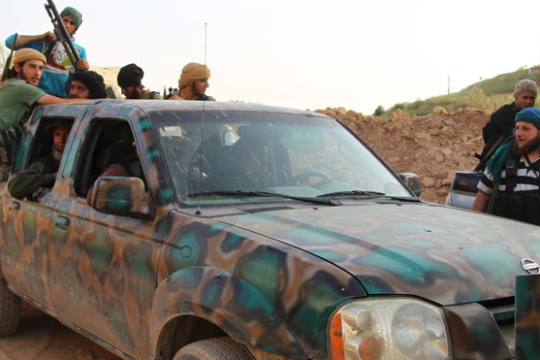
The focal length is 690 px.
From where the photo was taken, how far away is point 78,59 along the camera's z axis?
8.37 meters

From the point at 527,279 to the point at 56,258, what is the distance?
9.35ft

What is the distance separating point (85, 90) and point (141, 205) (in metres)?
2.93

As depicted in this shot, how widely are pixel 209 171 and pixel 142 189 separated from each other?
1.31ft

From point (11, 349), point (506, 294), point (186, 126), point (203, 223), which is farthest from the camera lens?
point (11, 349)

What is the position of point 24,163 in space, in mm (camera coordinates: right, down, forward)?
(-1760, -118, 5003)

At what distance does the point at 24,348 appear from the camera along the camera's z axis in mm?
5153

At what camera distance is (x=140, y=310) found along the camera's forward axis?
3.32 m

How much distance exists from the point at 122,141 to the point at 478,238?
228 cm

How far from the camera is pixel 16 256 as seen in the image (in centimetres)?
476

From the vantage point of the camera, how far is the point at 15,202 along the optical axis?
15.8 ft

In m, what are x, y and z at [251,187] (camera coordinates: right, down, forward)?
(-0.09, 0.04, 3.59)

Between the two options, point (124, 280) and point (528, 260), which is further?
point (124, 280)

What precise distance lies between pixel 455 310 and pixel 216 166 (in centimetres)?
163

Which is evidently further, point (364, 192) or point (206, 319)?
point (364, 192)

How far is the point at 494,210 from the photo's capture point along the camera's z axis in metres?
5.23

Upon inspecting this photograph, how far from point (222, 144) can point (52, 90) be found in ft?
14.0

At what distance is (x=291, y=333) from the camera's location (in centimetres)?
240

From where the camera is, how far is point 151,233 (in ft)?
10.8

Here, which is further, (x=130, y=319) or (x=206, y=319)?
(x=130, y=319)

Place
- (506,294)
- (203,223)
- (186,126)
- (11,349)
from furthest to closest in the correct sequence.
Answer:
(11,349)
(186,126)
(203,223)
(506,294)

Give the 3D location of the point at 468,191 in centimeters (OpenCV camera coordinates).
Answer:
(169, 10, 591)

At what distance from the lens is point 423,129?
51.5 feet
